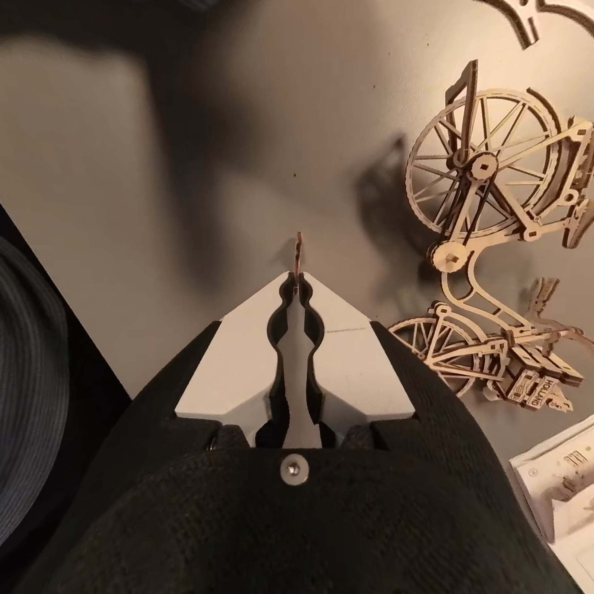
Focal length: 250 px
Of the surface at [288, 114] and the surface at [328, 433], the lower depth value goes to the surface at [288, 114].
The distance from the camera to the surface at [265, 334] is 8.9 cm.
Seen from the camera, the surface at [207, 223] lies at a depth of 14.9 cm.
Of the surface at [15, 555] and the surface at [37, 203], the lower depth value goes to the surface at [37, 203].
